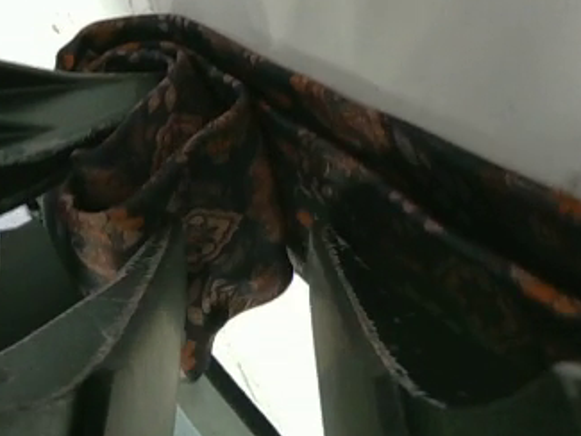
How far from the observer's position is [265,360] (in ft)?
0.922

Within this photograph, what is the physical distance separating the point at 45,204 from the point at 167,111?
3.6 centimetres

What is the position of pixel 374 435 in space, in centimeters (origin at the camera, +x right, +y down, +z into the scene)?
(0.7, 1.9, 6.4)

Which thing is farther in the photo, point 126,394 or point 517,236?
point 517,236

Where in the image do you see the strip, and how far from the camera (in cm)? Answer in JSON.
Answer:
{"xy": [528, 285], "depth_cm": 10.4}

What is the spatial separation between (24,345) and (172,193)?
6.5 cm

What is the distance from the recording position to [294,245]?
17.3cm

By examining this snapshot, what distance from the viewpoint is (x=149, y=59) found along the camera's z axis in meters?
0.173

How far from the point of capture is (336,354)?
8.5 cm

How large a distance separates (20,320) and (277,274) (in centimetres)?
6.3

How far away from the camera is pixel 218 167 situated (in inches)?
5.96

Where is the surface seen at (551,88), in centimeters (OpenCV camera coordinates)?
(3.4, -1.7, 9.2)

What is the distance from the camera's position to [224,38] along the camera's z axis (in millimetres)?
159

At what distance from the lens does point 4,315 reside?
6.73 inches

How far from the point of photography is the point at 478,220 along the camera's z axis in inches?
4.49

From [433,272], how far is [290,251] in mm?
59

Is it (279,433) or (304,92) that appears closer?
(304,92)

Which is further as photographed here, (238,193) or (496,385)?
(238,193)
